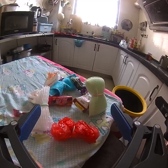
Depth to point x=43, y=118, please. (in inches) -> Around 7.3 inches
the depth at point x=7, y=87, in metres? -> Around 0.284 metres
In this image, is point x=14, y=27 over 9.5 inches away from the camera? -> Yes
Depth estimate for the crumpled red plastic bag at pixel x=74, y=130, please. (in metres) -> Around 0.180 metres
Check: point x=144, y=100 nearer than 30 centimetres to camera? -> No
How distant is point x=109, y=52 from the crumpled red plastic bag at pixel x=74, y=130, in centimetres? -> Around 155.2 centimetres
